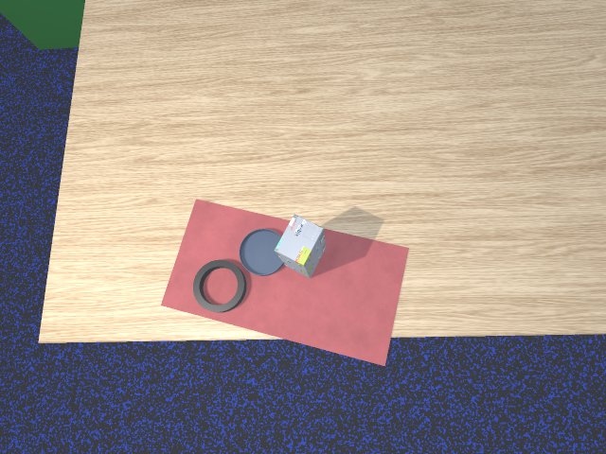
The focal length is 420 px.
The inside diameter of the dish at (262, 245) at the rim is 9.2 centimeters.
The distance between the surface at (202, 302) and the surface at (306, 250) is 26.3 centimeters.
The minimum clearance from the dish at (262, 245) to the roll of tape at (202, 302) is 1.0 centimeters.
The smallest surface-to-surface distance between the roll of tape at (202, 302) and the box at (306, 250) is 8.4 centimeters.
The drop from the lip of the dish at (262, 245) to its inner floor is 1.6 centimeters.
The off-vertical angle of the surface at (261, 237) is 89°.
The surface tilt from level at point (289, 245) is 0°.
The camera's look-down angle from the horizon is 75°.
